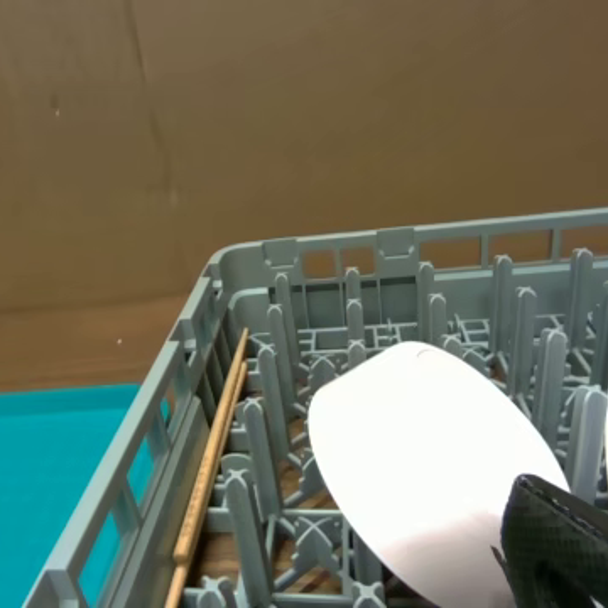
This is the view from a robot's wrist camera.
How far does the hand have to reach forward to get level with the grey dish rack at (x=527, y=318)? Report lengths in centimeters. 24.9
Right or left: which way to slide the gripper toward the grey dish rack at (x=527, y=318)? right
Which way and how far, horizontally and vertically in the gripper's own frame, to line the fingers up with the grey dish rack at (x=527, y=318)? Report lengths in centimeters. right by 18.6, down by 8.6
